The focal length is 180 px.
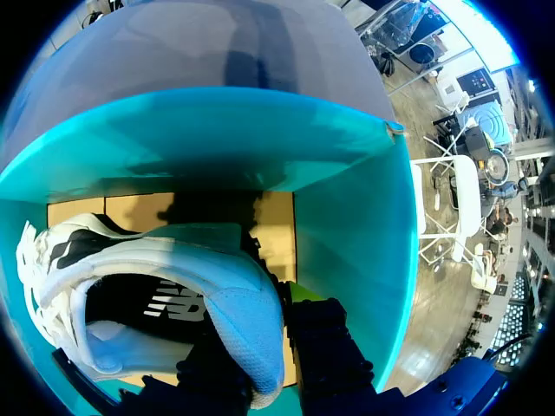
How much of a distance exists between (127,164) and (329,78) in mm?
293

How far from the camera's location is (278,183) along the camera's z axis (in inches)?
5.95

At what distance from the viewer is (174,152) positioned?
0.244ft

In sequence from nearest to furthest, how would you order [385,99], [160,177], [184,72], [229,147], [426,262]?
[229,147]
[160,177]
[184,72]
[385,99]
[426,262]

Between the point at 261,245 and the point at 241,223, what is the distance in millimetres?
30

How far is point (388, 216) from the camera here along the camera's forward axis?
0.075 m

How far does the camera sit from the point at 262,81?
0.639 ft

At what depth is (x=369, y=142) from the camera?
71 mm

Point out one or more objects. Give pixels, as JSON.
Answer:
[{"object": "sneaker", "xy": [174, 287]}]

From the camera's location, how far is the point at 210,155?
0.085 meters

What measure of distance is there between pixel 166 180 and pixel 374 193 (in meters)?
0.136

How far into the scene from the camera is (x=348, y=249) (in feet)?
0.351

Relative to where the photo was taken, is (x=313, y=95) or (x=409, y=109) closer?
(x=313, y=95)

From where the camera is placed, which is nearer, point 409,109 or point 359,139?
point 359,139

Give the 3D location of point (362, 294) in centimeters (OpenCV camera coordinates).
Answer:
(5.1, 4.8, 9.2)

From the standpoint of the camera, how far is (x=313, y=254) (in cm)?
15.4

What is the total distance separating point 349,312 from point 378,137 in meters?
0.106

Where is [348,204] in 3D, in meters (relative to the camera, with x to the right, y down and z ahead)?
(0.044, -0.004, 0.106)
